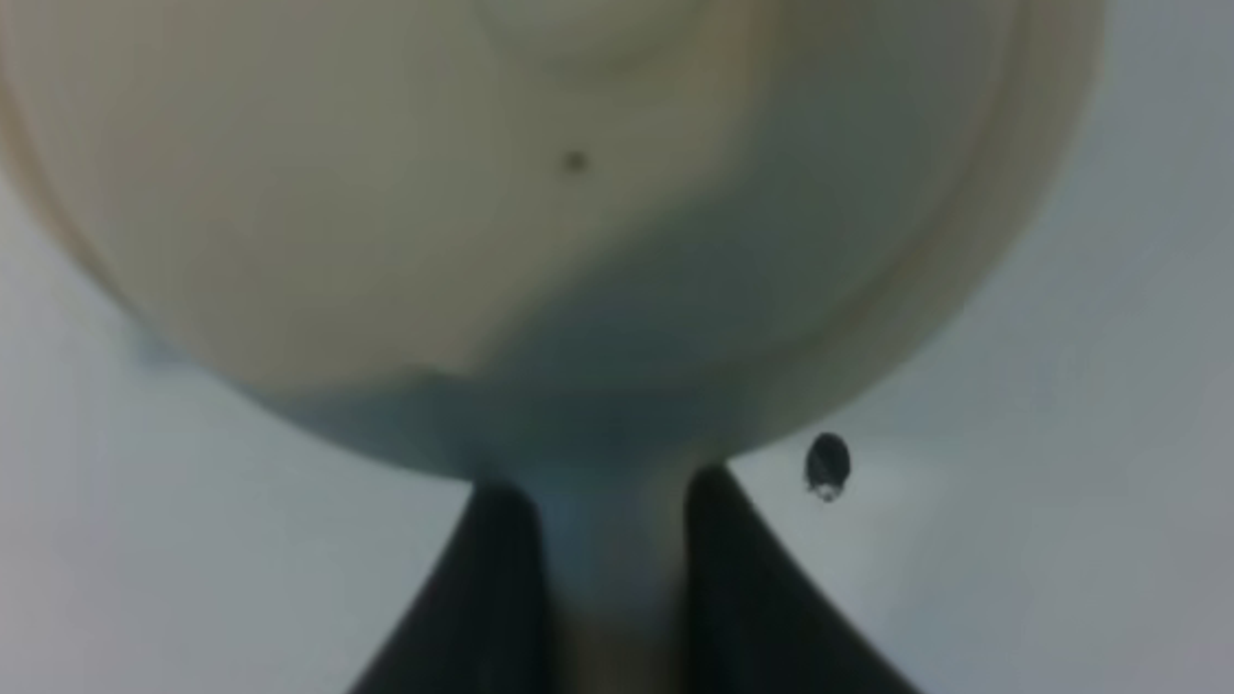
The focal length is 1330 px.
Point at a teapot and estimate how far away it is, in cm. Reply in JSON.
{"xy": [499, 99], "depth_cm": 15.4}
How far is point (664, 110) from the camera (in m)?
0.158
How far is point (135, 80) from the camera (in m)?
0.147
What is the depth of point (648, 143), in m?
0.158
